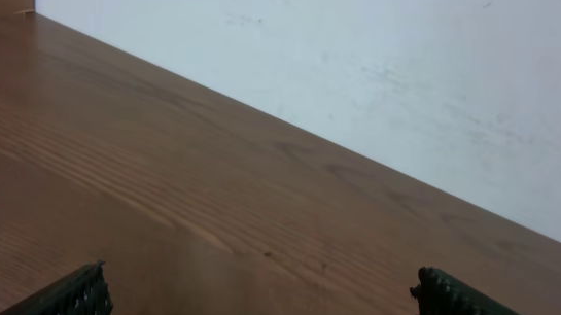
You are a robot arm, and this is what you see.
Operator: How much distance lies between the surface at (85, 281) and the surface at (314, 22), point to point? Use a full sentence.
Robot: A straight line from the surface at (85, 281) to the surface at (314, 22) would be 53.4 centimetres long.
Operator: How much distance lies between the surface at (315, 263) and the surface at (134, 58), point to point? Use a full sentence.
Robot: A straight line from the surface at (315, 263) to the surface at (134, 58) would be 49.3 centimetres long.
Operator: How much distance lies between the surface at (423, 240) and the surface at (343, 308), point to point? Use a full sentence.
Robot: A straight line from the surface at (423, 240) to the surface at (343, 308) would be 21.3 centimetres long.
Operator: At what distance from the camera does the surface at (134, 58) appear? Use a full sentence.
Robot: The estimated depth of the surface at (134, 58) from the camera is 60.6 centimetres.
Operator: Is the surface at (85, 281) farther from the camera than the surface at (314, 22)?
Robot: no
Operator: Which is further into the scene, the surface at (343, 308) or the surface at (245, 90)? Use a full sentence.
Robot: Comparing the surface at (245, 90) and the surface at (343, 308), the more distant object is the surface at (245, 90).
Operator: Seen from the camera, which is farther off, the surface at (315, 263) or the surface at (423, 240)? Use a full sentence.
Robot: Between the surface at (315, 263) and the surface at (423, 240), the more distant from the lens is the surface at (423, 240).
